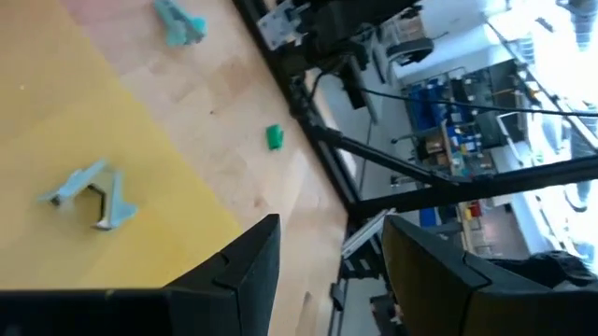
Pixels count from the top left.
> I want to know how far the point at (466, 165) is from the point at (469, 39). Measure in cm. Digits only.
193.6
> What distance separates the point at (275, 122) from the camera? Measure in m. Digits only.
0.493
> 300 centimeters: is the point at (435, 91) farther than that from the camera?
yes
